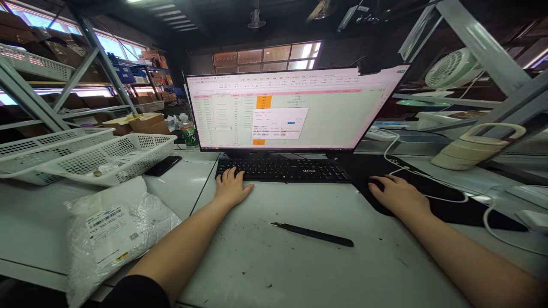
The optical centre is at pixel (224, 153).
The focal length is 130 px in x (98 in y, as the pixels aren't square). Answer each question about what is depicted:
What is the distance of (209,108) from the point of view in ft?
1.39

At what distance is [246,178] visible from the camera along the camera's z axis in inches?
18.33

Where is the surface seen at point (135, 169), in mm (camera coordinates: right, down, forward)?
(-336, 82, 510)

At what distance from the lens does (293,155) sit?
596 mm

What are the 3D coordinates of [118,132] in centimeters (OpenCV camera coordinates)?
(-60.0, -14.8, 76.4)

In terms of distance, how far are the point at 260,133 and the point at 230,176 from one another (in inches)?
8.52

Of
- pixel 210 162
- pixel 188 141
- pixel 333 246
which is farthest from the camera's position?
pixel 188 141

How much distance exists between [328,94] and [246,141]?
0.935 feet

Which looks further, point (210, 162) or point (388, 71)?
point (210, 162)

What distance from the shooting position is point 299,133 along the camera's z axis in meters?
0.45

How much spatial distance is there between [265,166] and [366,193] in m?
0.30

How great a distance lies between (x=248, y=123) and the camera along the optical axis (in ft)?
1.45

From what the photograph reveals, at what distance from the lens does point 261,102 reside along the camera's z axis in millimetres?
392

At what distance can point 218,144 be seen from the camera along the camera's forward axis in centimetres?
51.5

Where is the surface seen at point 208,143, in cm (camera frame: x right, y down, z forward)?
(-5.9, -4.5, 51.4)

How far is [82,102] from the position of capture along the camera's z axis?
7.364 feet

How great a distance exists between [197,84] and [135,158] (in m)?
0.40

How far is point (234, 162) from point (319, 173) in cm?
29.8

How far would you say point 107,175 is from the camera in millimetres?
422

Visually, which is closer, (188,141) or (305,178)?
(305,178)

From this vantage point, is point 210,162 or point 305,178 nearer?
point 305,178

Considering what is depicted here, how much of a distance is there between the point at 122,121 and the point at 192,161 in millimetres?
548

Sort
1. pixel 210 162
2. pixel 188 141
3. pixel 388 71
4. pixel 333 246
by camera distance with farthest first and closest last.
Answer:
pixel 188 141, pixel 210 162, pixel 388 71, pixel 333 246
